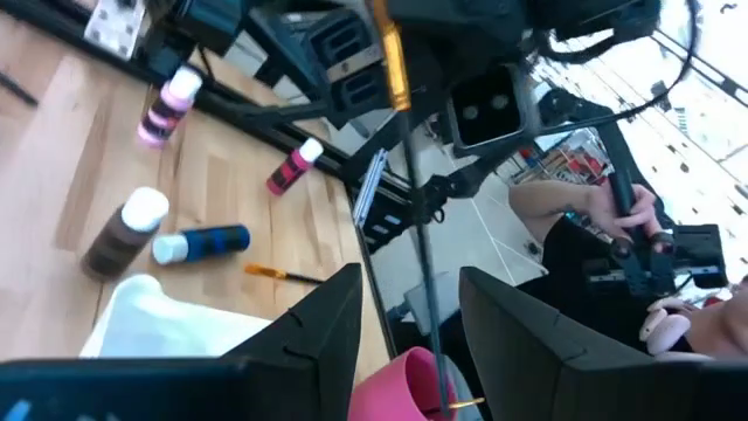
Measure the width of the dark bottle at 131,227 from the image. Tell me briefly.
Around 0.032 m across.
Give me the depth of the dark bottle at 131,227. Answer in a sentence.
The depth is 0.290 m.
